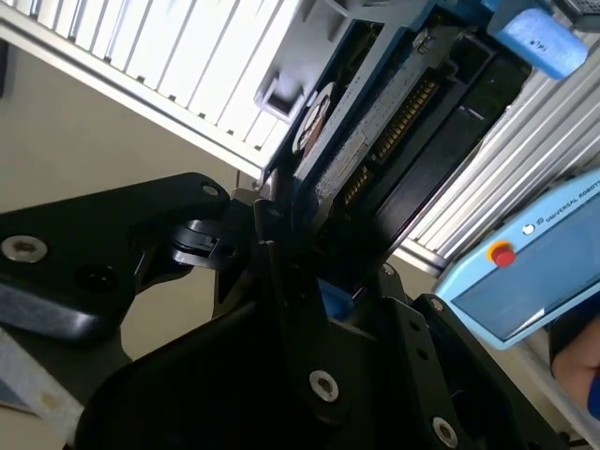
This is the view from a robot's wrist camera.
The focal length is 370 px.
[INFO] closest to lens, point 352,60 or point 84,61: Point 352,60.
[INFO] range to point 551,251: 54.3 cm.
[INFO] straight-line distance point 84,61 to point 83,236: 46.1 cm.
[INFO] depth order point 161,296 vs point 66,376 - farther: Point 161,296.
[INFO] point 83,236 depth estimate: 7.0 cm.
[INFO] point 82,104 distance from point 161,296: 78.2 cm.
[INFO] real distance point 66,376 to point 551,251: 63.5 cm.
